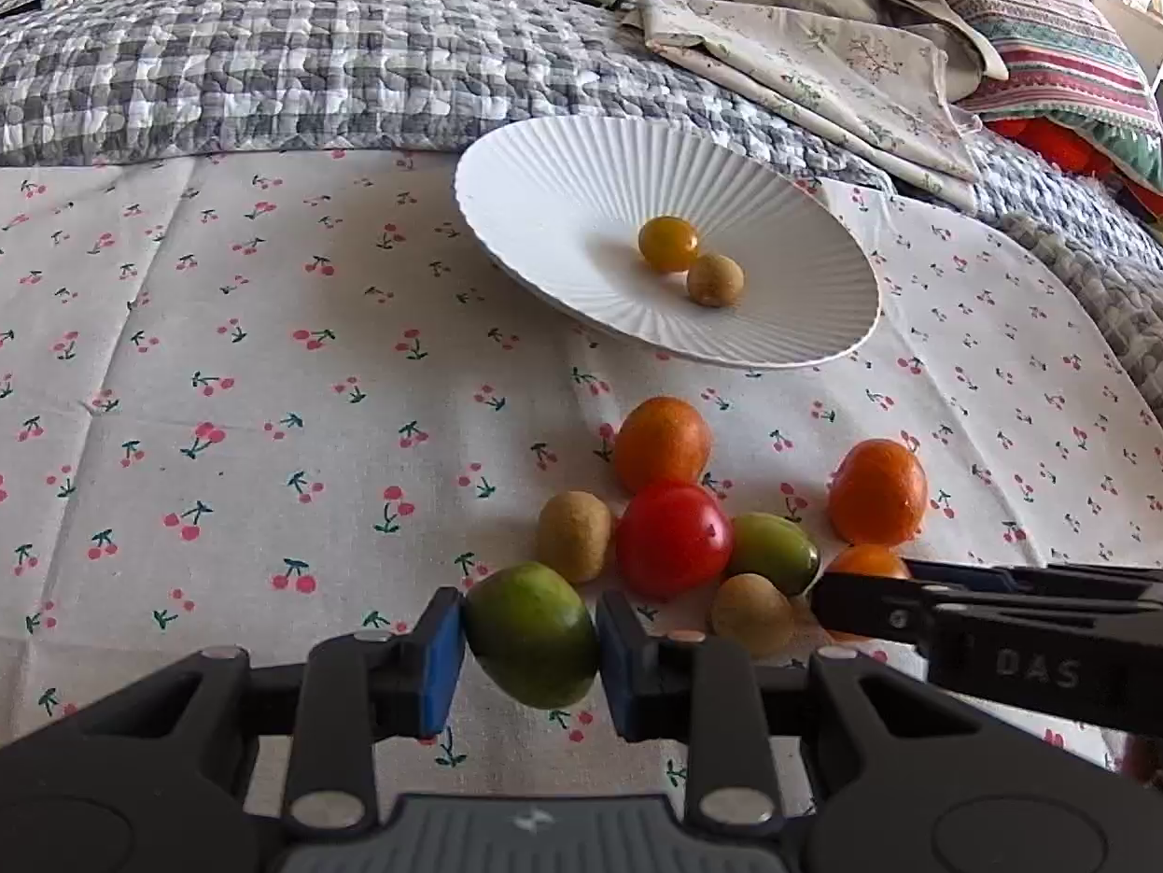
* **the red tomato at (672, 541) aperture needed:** 3.7 cm
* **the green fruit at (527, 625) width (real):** 2.5 cm
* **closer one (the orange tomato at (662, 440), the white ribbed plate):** the orange tomato
